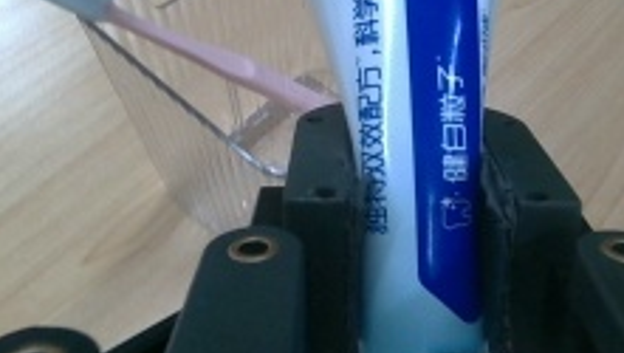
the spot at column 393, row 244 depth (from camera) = 9 cm.
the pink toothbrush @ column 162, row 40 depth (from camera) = 21 cm.
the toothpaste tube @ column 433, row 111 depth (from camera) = 9 cm.
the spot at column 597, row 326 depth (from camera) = 7 cm.
